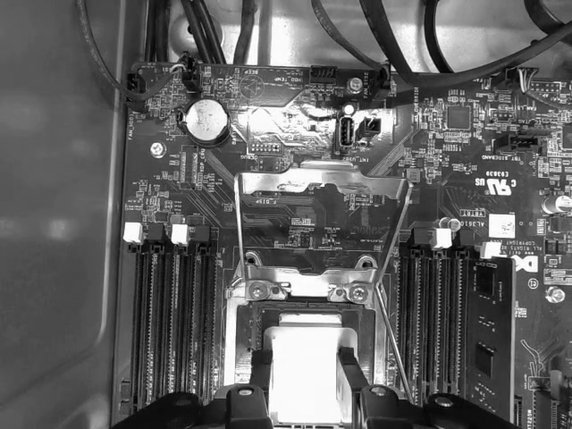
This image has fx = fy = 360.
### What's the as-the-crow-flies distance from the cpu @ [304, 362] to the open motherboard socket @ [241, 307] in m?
0.038 metres

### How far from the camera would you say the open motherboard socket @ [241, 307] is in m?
0.167 metres

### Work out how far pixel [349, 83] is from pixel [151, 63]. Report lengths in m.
0.098 metres

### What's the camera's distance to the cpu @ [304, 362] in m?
0.157 metres

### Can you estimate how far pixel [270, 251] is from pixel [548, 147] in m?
0.147 metres

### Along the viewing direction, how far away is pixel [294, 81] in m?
0.174 metres

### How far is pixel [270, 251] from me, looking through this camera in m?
0.170 metres

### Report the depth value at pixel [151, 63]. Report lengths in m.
0.173 metres

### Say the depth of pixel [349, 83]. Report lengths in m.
0.174 metres

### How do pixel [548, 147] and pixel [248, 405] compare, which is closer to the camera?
pixel [248, 405]

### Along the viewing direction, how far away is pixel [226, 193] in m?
0.171 metres

